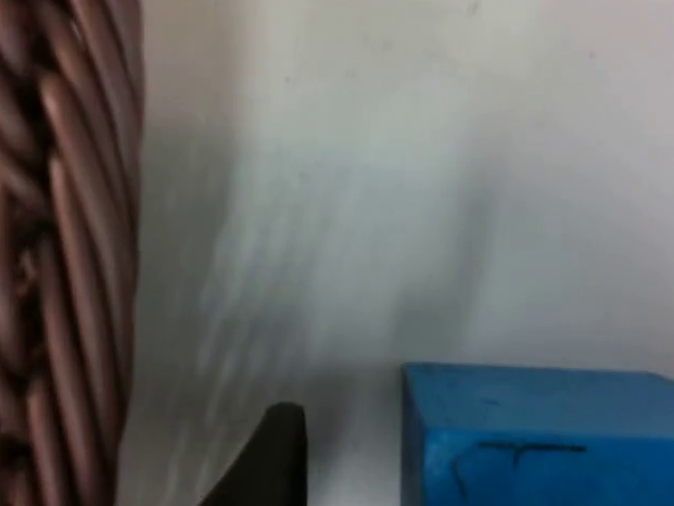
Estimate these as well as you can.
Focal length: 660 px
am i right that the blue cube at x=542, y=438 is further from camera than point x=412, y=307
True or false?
false
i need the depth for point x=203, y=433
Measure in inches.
It's roughly 5.3 in from the lens.
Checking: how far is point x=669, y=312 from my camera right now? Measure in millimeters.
It's roughly 131 mm from the lens.
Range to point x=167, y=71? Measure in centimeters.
13.7 cm or so.
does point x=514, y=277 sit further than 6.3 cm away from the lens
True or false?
true
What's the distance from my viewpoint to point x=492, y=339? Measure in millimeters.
About 132 mm.
